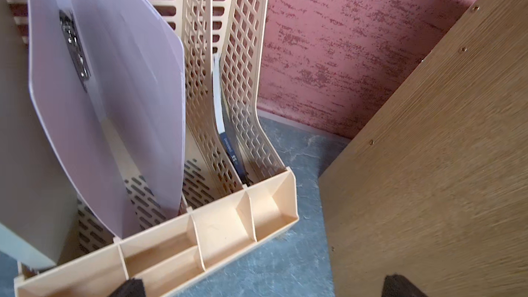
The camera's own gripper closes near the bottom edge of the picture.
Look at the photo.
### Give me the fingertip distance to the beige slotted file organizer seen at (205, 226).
About 11.3in straight-line.

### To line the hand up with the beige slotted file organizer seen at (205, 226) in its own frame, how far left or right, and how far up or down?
Go 3.4in to the left and 6.7in down.

